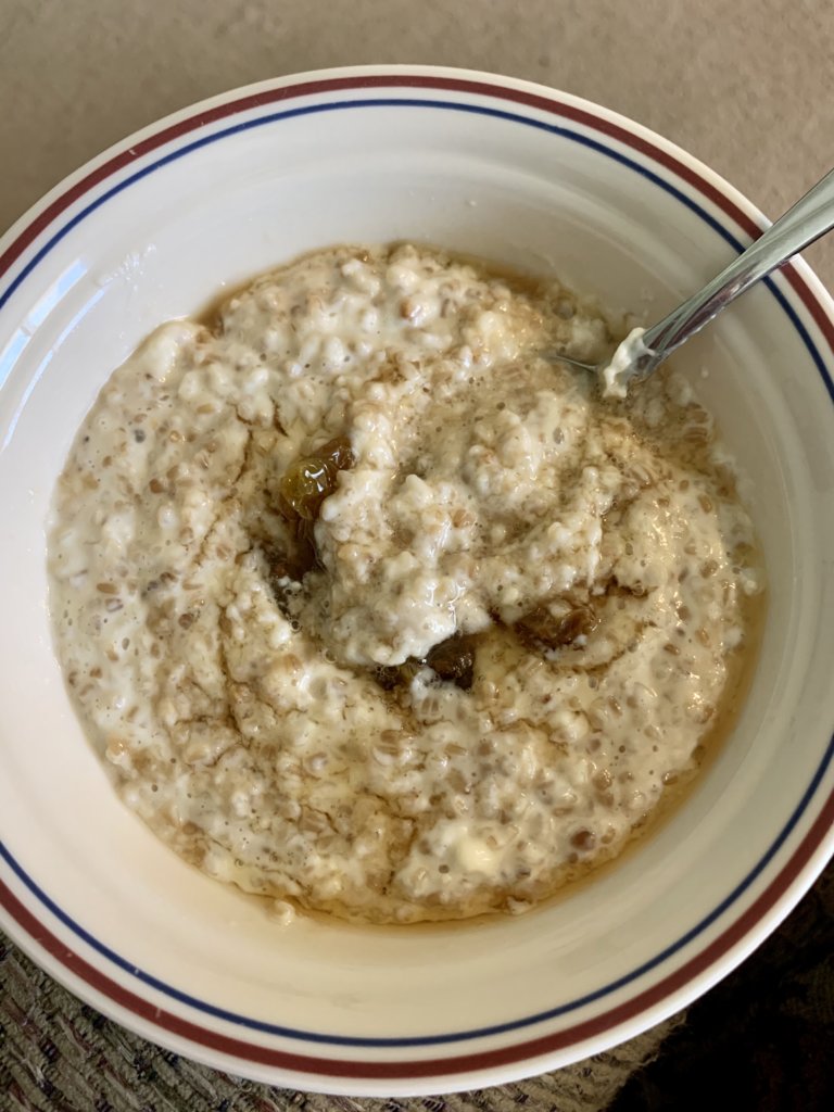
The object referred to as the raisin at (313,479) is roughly 1.8 centimetres long.
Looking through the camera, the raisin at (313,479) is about 26.0 centimetres away.
